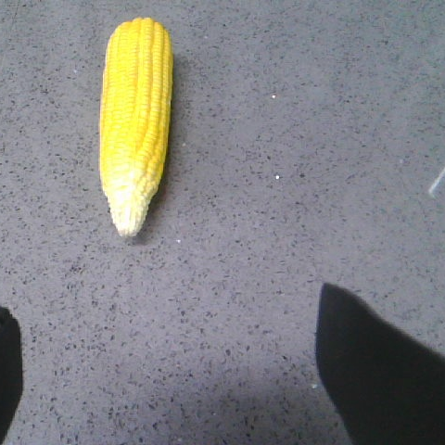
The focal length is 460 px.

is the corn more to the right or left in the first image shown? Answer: left
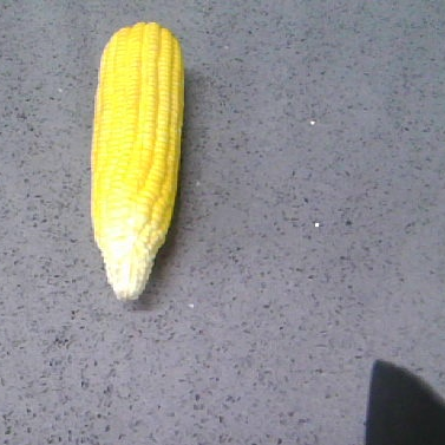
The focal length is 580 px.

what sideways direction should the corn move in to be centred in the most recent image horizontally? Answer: right
